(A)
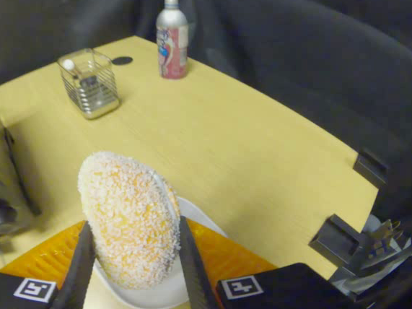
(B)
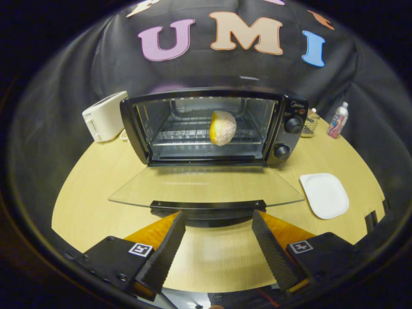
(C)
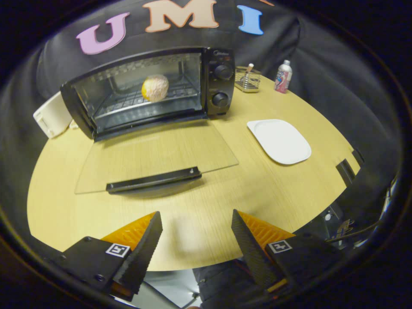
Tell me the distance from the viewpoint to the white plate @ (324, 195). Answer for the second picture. The depth is 22.9 cm.
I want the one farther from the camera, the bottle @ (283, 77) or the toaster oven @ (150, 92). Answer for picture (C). The bottle is further.
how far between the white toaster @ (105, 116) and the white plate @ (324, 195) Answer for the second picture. About 71.3 cm, straight-line.
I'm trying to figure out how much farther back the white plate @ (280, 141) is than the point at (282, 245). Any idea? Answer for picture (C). The white plate @ (280, 141) is farther by 23.2 cm.
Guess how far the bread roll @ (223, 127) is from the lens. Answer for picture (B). It's 24.0 cm away.
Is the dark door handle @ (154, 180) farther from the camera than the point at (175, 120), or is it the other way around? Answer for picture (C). The point at (175, 120), it's more distant.
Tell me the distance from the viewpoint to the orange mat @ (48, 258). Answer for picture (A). I'd estimate 8.0 cm.
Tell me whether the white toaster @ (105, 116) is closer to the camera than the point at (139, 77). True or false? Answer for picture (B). true
